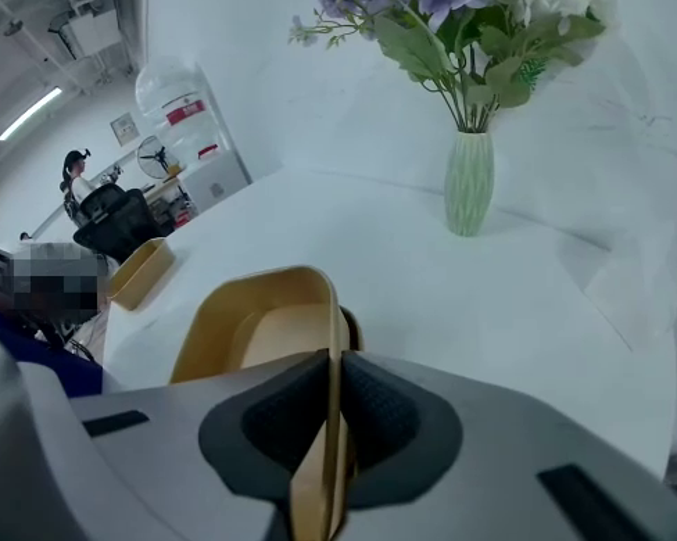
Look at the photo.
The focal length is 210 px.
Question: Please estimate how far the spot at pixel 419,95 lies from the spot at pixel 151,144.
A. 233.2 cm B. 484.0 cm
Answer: B

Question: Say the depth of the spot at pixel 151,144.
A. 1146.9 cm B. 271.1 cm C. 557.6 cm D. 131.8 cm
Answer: B

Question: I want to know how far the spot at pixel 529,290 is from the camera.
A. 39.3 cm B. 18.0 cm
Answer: B

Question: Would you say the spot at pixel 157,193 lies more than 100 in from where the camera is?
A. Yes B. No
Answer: B

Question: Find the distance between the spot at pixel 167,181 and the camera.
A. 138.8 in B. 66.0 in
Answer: B

